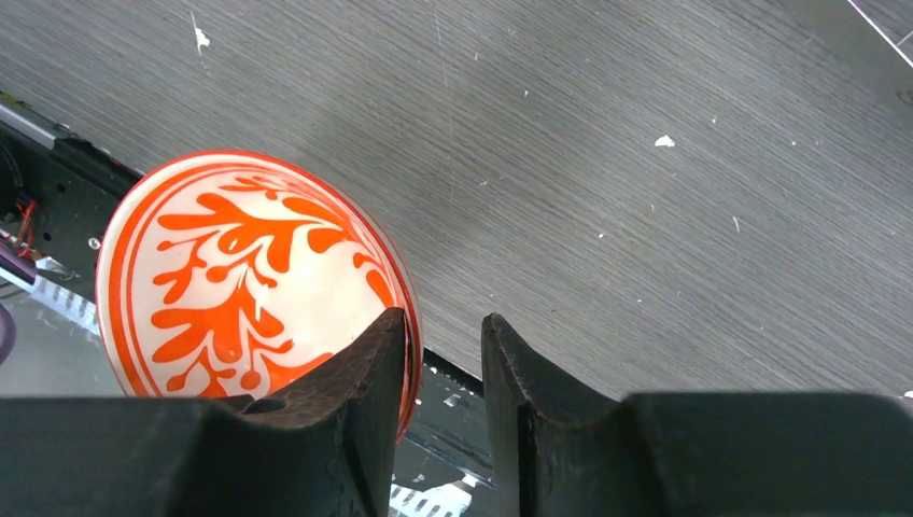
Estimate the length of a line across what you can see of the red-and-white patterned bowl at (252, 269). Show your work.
True size ≈ 10.6 cm
Edges: (99, 260), (417, 307)
Apparent size = √((417 - 99)² + (307 - 260)²) = 321 px
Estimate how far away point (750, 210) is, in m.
0.266
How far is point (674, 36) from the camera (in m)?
0.245
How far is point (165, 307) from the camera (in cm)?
16.8
